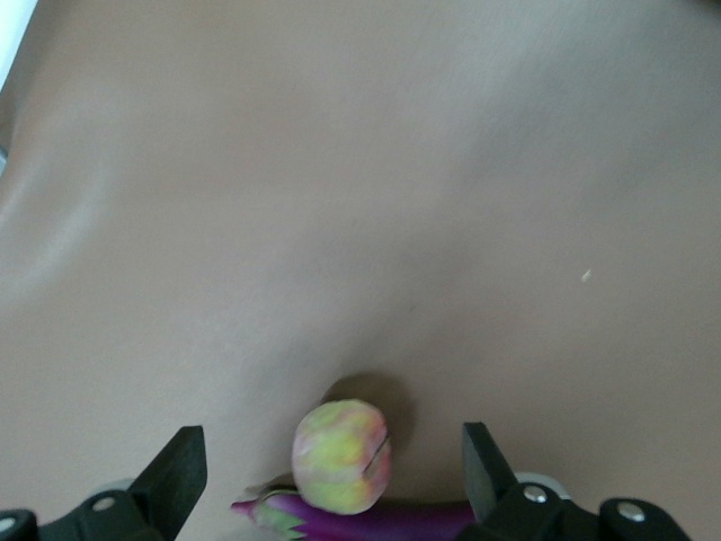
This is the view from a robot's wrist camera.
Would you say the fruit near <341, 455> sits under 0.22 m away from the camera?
No.
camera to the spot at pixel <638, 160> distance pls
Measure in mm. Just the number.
276
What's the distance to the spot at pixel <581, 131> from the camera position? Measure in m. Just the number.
0.278
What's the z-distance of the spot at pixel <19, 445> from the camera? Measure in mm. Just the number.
426
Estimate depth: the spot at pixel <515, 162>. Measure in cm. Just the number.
28.9
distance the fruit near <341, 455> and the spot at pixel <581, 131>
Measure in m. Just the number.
0.264
